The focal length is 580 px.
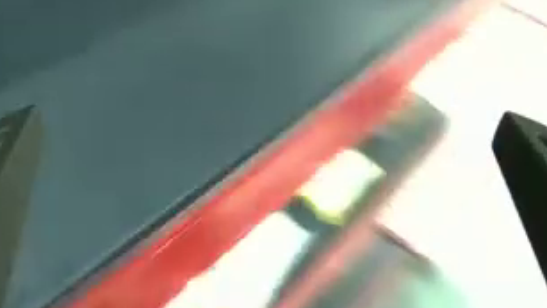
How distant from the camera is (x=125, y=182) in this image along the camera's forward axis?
320mm

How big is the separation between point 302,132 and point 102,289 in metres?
0.16

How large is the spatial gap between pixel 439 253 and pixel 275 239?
79.6 cm

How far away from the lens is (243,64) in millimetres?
398

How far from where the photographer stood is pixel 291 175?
0.37m

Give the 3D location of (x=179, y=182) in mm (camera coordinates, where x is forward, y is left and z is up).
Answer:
(326, 54, -16)

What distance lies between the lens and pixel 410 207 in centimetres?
149.3

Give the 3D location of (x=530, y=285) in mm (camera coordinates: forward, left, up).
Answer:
(1467, -612, -320)

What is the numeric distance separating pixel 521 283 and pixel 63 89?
1361 mm

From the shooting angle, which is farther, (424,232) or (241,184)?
(424,232)

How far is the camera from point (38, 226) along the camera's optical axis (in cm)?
29.2

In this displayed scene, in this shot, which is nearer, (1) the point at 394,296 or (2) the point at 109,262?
(2) the point at 109,262

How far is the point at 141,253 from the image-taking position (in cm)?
29.4

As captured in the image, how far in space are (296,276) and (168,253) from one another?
1.598 ft

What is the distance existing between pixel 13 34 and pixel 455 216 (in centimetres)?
128.3

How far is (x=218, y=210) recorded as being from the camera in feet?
1.06

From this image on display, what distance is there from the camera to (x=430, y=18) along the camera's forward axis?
467 mm

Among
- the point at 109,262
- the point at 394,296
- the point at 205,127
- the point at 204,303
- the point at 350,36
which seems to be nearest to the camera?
the point at 109,262

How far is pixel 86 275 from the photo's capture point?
28.0 cm

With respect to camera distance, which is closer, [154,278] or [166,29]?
[154,278]

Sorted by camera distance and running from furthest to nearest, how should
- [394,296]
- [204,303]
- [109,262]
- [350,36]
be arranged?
[394,296] > [204,303] > [350,36] > [109,262]

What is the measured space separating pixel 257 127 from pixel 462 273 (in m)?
1.19

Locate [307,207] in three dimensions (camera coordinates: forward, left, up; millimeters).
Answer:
(826, -43, -76)
